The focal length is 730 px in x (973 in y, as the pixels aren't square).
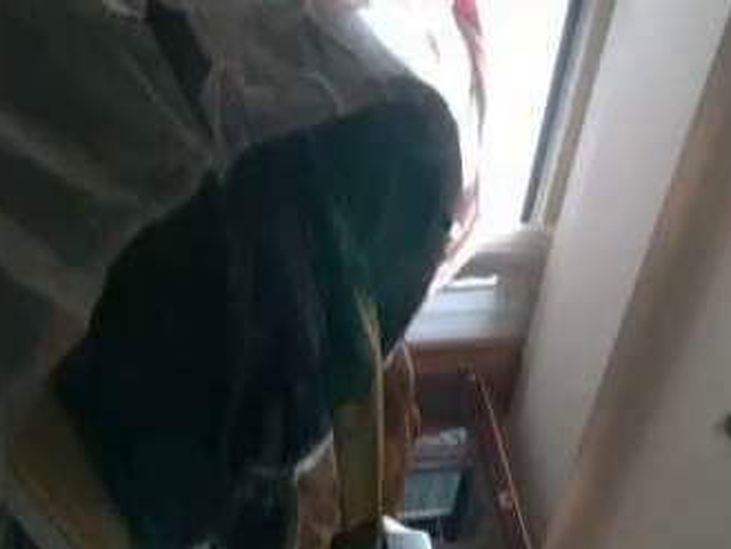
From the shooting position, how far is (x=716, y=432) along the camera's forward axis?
10.063ft

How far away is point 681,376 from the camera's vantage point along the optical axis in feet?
10.761

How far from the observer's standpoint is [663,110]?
3.100 metres

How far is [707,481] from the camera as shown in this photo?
3.113 meters

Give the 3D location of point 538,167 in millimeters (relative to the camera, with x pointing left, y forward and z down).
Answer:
(-1021, 4344, -471)

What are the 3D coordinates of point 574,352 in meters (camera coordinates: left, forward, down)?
(-1.101, 3.858, 0.311)

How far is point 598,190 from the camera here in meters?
3.664

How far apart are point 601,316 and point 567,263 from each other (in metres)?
0.441

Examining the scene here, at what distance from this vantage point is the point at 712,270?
307.6cm

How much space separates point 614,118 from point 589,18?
1.640ft

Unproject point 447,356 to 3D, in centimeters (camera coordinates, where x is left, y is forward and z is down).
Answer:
(-51.1, 456.1, 39.0)

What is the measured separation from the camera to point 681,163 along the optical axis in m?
2.969

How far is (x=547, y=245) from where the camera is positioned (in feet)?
14.499

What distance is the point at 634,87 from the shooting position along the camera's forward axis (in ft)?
10.987

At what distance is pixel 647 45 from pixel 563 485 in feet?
5.858
